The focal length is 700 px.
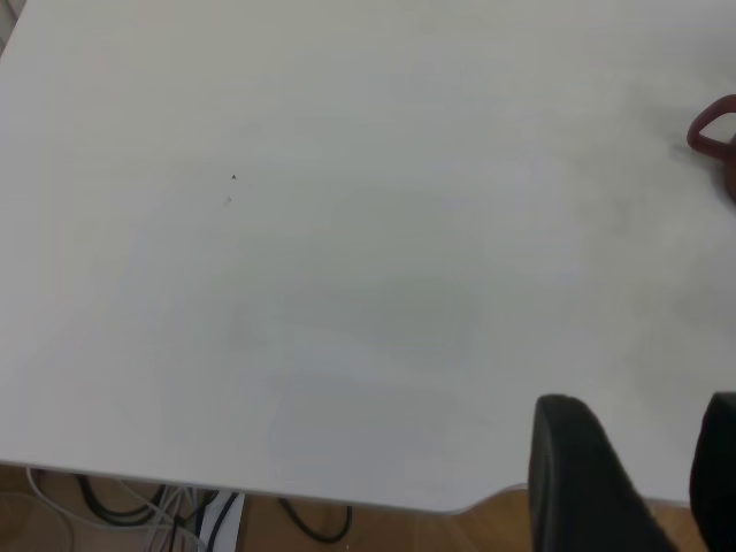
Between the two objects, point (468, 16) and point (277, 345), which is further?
point (468, 16)

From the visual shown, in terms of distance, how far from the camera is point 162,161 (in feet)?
1.850

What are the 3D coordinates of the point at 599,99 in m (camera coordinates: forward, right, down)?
(0.603, 0.190, -0.157)

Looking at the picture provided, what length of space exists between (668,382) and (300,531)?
37.84 inches

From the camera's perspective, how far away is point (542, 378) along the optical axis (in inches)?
19.41

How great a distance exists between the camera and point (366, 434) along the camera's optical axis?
474 millimetres

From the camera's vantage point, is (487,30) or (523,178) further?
(487,30)

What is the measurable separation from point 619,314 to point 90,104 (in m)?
0.452

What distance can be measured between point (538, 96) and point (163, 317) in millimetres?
357

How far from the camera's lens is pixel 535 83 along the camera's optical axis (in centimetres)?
60.9

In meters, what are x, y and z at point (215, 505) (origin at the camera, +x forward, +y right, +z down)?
(1.316, -0.297, 0.411)

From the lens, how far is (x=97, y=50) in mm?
612

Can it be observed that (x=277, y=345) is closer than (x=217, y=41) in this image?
Yes

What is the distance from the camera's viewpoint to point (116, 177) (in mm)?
556

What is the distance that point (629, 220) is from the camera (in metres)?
0.552

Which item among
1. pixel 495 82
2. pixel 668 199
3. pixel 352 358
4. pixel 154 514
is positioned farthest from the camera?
pixel 154 514

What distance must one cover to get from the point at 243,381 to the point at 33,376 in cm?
14.2

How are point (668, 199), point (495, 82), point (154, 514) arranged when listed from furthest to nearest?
point (154, 514), point (495, 82), point (668, 199)

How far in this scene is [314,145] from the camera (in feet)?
1.887

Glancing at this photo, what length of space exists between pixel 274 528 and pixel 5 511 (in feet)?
1.676

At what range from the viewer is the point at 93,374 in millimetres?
487

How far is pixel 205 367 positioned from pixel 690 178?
1.328 feet

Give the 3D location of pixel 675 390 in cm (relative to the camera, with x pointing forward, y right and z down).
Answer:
(49.2, 20.7, 7.4)
